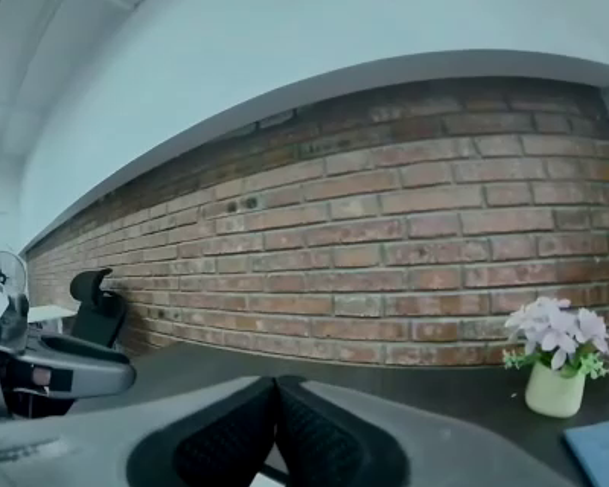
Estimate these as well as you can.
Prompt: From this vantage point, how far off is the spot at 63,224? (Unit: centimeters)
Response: That's 128.3 centimeters.

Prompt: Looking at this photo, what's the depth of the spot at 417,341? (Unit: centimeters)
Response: It's 48.7 centimeters away.

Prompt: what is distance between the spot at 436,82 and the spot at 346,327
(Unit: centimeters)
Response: I'd say 66.6 centimeters.

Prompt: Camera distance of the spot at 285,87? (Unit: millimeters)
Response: I'd estimate 490 millimeters.

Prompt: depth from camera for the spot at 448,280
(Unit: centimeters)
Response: The depth is 47.7 centimeters.

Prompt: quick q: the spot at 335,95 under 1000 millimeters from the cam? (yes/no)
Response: yes

